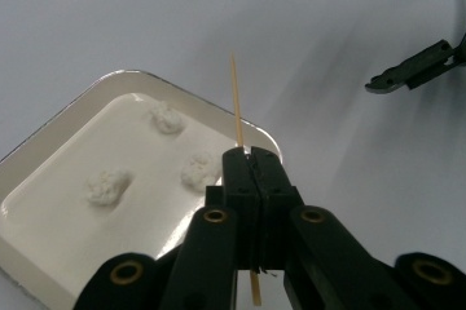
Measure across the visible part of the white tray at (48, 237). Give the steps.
Physical size ≈ 15.2 cm
Edges: (5, 271), (209, 102)
Size in pixels = √((209 − 5)² + (271 − 102)²) = 265 px
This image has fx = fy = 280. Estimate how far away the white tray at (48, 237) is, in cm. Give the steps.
Distance from the camera = focal length × physical size ÷ size in pixels = 280 × 15.2 ÷ 265 = 16.1 cm
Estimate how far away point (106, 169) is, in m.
0.188
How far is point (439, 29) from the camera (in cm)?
28.4
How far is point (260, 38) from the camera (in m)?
0.270
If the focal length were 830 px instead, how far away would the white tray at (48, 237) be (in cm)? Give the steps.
Distance from the camera = focal length × physical size ÷ size in pixels = 830 × 15.2 ÷ 265 = 47.6 cm
